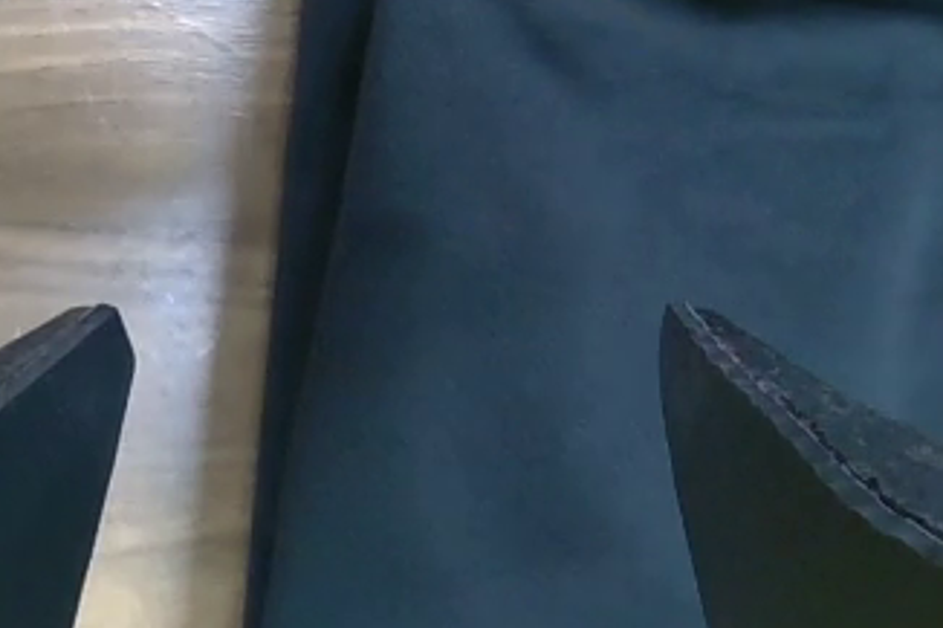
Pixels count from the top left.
find the forward offset of the black shirt at <776, 218> from the fingertips along the tool axis
Roughly is fine.
Answer: Close to 6 cm.
Where does the black shirt at <776, 218> sit laterally compared with the fingertips? Roughly is fine.
Answer: About 7 cm to the right, I think.
